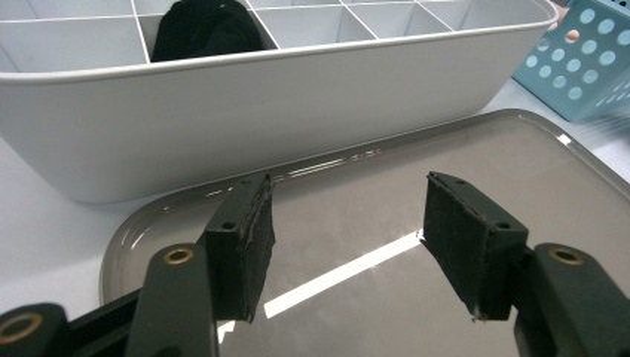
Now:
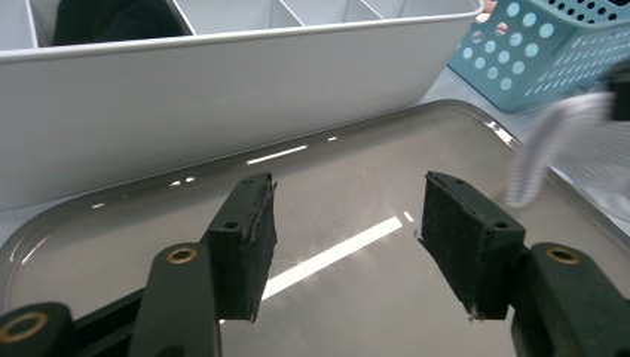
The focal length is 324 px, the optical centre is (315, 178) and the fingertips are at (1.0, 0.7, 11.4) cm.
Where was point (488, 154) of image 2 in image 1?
[550, 166]
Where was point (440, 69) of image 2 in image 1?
[504, 79]
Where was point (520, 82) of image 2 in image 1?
[592, 91]
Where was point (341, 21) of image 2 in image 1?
[402, 34]
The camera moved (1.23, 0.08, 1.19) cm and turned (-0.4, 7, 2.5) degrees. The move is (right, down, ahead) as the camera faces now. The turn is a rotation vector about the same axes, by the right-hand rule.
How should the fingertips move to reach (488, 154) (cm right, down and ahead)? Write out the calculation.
In image 1: (550, 166)
Lens distortion: small
Corrected for the turn = (550, 166) rotated by (0.4, -7, -2.5) degrees = (494, 156)
Disparity in x = 494 - 488 = 6 px, too small to triangulate
Depth ≈ 23.5 cm
Right of the camera = (x - centre x) * depth / focal length = (488 - 315) * 23.5 / 324 = 12.5 cm
Down from the camera = (y - centre y) * depth / focal length = (154 - 178) * 23.5 / 324 = -1.7 cm
From the fingertips = (right, down, depth) - fingertips = (12.5, -1.7, 23.5) - (1.0, 0.7, 11.4) = (11.5, -2.4, 12.1) cm
Would closing now pinch that exact spot? no
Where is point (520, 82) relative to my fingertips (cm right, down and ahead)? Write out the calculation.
In image 1: (592, 91)
Lens distortion: small
Corrected for the turn = (592, 91) rotated by (0.4, -7, -2.5) degrees = (527, 86)
Disparity in x = 527 - 520 = 7 px, too small to triangulate
Depth ≈ 25.7 cm
Right of the camera ≈ 16.5 cm
Down from the camera ≈ -7.7 cm
From the fingertips = (right, down, depth) - fingertips = (16.5, -7.7, 25.7) - (1.0, 0.7, 11.4) = (15.5, -8.4, 14.3) cm
Would closing now pinch that exact spot? no
